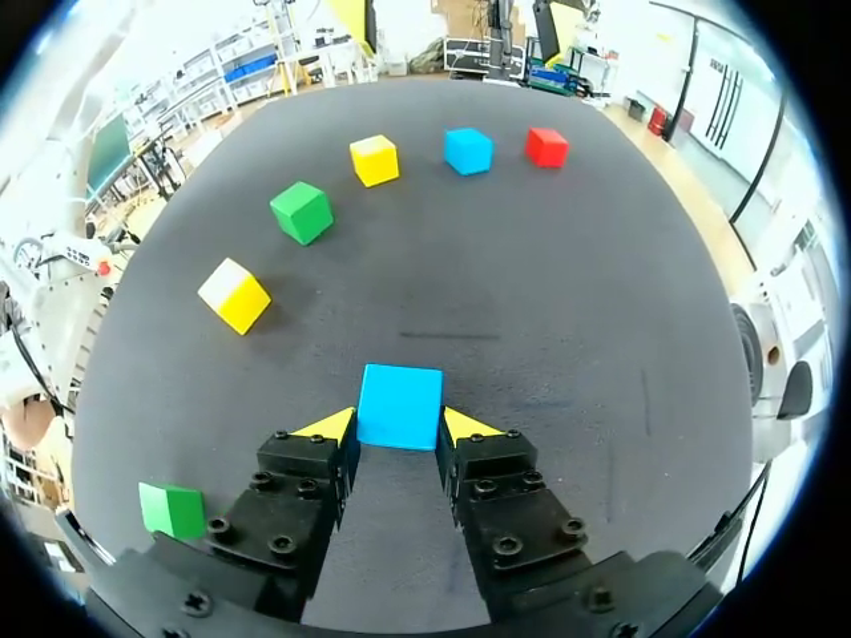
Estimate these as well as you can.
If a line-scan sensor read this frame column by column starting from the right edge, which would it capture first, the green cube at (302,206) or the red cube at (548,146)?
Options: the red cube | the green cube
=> the red cube
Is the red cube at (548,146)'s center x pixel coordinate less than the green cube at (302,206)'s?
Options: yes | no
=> no
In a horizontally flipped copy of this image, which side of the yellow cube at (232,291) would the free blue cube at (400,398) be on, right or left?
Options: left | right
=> left
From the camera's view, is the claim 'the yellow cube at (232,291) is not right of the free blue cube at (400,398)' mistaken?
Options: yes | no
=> no
